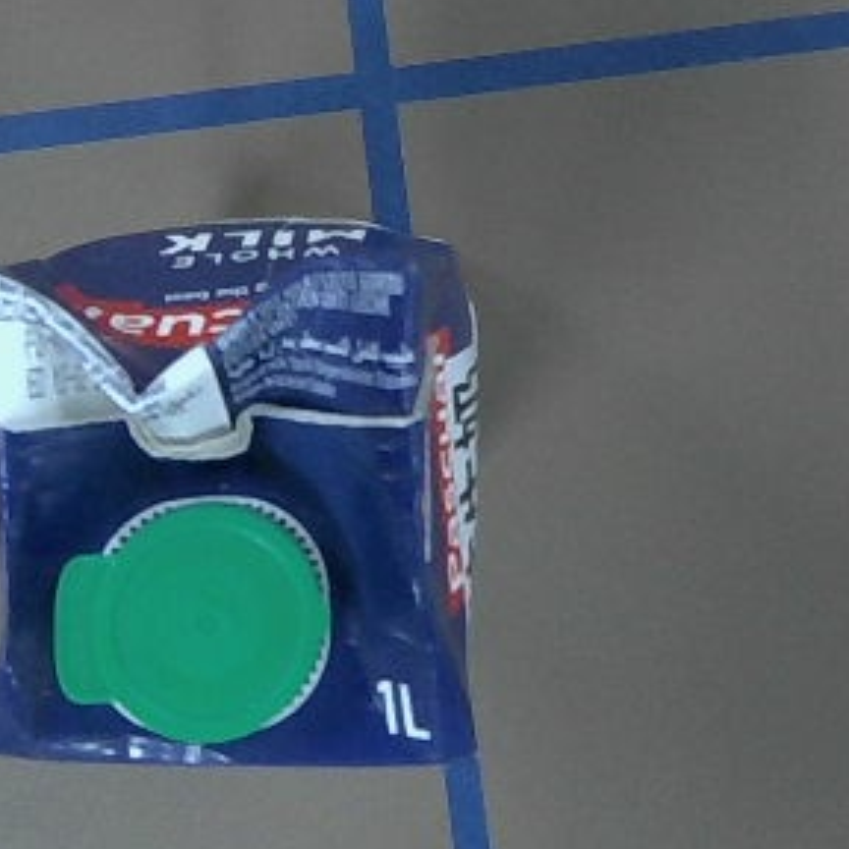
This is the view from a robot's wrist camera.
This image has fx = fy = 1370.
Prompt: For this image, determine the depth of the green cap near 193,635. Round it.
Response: Around 7 inches.

